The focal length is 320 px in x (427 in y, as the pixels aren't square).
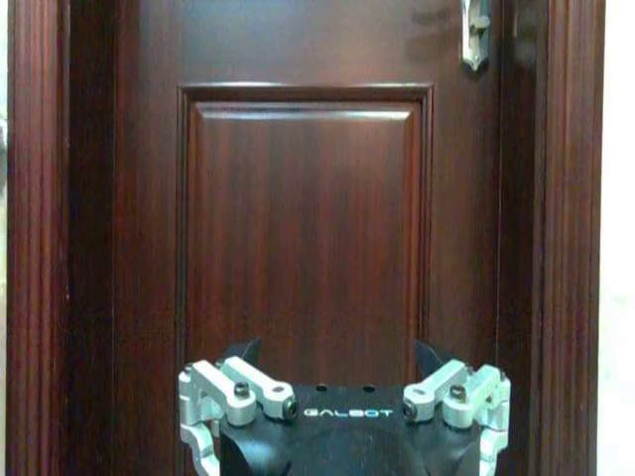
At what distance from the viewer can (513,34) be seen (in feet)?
1.638

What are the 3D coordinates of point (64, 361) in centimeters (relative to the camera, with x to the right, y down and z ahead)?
(-37.8, 13.0, 46.3)

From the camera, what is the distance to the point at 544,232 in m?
0.430

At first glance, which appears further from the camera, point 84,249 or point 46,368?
point 84,249

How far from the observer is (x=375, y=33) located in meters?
0.544

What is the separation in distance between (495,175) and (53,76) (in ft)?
2.223

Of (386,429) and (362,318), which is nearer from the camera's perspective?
(386,429)

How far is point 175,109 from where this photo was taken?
55.2 cm

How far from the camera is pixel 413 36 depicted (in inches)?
21.31

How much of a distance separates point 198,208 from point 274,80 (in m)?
0.210

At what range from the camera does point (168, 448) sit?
0.556 meters

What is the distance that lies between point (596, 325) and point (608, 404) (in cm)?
9.2

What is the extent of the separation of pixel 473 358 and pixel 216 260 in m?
0.452

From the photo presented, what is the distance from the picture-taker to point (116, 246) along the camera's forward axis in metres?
0.551

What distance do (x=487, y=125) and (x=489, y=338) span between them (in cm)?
26.7

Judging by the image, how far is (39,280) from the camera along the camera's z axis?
0.443 metres

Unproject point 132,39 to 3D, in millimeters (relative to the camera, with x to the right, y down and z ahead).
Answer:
(-334, -266, 554)

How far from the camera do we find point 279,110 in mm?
549

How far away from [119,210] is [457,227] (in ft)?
1.902

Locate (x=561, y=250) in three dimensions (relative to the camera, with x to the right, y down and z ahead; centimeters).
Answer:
(31.2, 0.8, 42.2)
